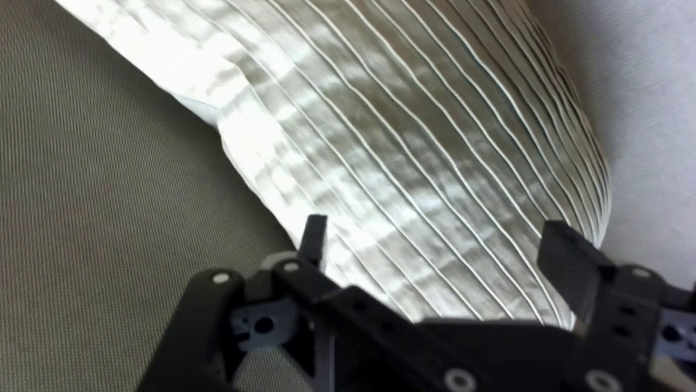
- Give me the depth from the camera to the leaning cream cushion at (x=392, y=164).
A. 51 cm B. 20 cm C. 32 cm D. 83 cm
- B.
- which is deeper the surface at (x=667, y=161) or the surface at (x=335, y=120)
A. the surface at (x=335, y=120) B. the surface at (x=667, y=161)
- B.
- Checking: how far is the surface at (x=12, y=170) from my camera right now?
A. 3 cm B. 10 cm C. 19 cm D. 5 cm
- C.
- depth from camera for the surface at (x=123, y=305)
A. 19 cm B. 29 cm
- A.
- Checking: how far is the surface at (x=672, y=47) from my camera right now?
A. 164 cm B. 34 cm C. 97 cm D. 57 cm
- B.
